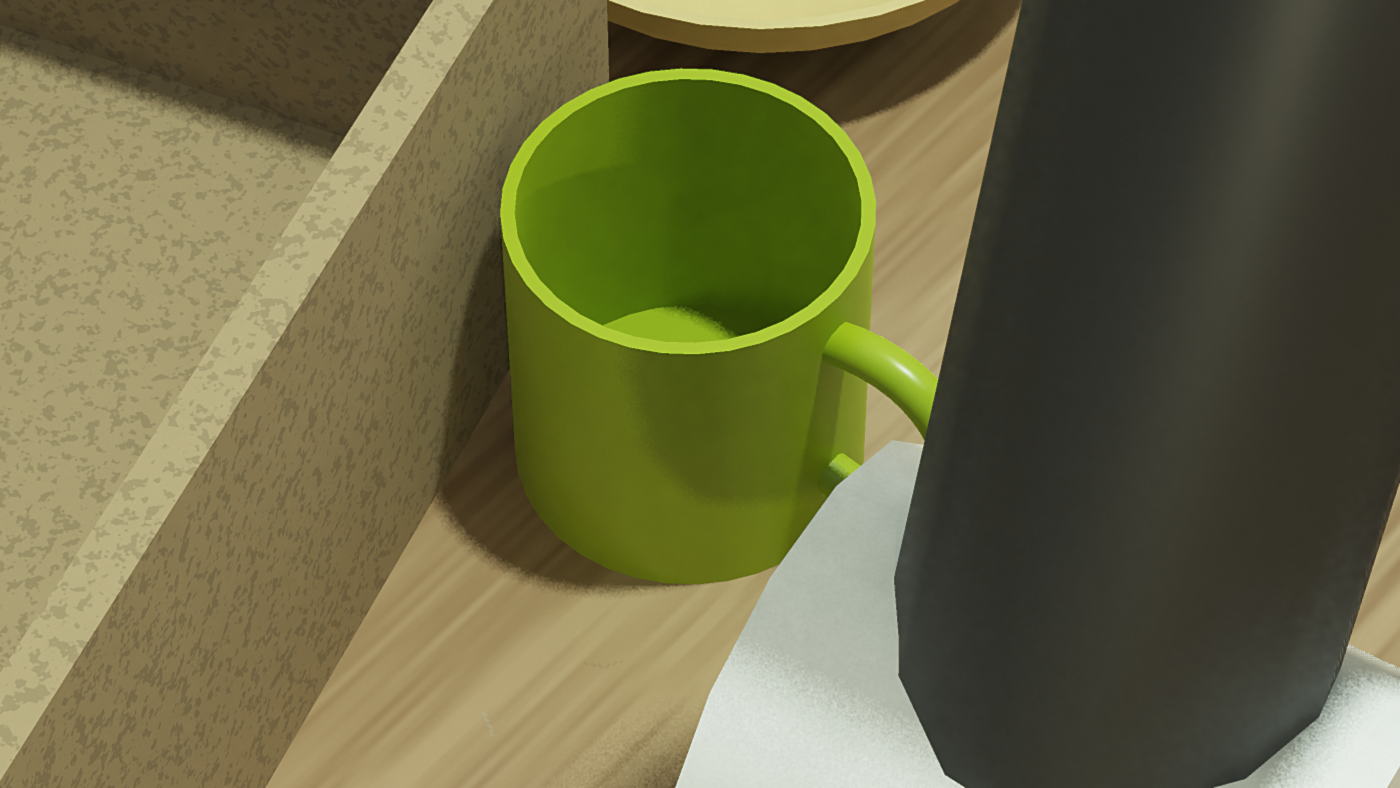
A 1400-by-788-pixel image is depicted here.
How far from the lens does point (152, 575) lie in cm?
77.1

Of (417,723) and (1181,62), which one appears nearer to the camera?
(1181,62)

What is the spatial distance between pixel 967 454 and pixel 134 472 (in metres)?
0.201

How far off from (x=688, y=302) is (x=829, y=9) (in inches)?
3.92

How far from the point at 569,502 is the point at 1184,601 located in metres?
0.289

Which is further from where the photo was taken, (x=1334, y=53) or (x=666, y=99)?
(x=666, y=99)

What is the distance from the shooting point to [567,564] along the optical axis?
909 mm

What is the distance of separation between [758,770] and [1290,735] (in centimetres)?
8.8

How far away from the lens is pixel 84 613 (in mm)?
755

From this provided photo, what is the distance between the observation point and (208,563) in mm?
797

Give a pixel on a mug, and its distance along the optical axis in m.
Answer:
(692, 260), 0.937 m

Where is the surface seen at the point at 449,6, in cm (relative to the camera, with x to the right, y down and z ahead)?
(-5.2, -8.0, 84.9)

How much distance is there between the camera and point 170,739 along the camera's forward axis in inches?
31.84

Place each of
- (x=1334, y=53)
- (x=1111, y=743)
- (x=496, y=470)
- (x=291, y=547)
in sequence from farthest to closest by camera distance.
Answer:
(x=496, y=470) → (x=291, y=547) → (x=1111, y=743) → (x=1334, y=53)

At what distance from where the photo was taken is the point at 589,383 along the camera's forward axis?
2.817ft

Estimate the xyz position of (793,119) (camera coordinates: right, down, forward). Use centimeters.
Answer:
(2.0, -5.9, 88.7)

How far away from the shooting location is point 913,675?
66.9 cm

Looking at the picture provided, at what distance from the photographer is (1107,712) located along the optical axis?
0.644 meters
